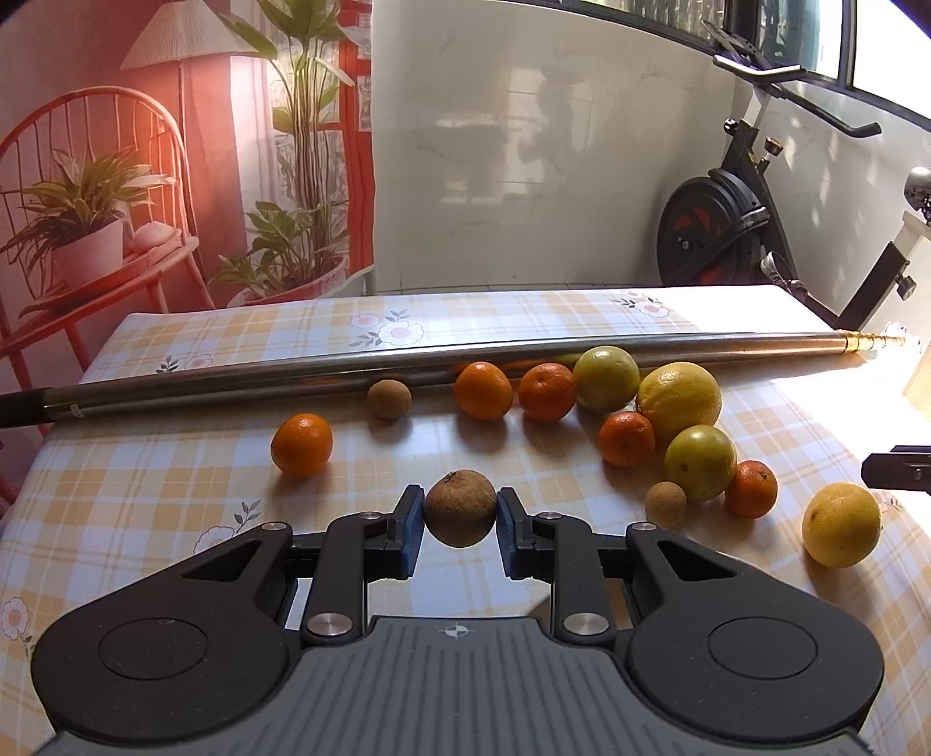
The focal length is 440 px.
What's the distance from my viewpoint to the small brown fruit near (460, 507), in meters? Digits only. 0.137
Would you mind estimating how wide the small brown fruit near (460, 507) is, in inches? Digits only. 1.0
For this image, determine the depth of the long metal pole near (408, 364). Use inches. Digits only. 11.8
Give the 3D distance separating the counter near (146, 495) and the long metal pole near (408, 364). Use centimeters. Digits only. 20.2
